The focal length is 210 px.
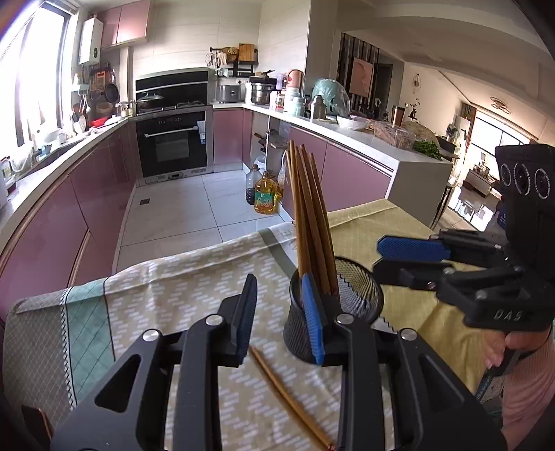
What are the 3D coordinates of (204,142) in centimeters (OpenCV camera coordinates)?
(-79.3, -88.5, 206.5)

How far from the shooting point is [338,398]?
0.168m

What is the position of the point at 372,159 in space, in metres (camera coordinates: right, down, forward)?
(0.365, -0.255, 0.747)

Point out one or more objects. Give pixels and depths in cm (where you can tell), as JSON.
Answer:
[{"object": "black mesh cup", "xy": [361, 295]}, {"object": "patterned cloth", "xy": [180, 288], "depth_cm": 26.6}, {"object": "oven", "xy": [175, 146], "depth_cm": 195.4}]

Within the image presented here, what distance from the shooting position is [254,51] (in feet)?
6.734

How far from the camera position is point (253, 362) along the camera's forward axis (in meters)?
0.203

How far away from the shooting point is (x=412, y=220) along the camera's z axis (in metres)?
0.466

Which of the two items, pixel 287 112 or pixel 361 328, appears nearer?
pixel 361 328

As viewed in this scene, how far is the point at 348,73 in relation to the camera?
275.1cm

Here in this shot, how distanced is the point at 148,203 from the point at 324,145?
164.0cm

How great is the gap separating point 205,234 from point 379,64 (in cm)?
430.1

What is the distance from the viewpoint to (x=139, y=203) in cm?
173.1

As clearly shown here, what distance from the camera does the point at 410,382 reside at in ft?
0.147

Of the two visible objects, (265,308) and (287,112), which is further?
(287,112)

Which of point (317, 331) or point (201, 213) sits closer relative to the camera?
point (317, 331)

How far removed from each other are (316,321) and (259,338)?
0.182 metres

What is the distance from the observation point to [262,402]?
0.164 m

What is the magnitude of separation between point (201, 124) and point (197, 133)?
0.365 ft
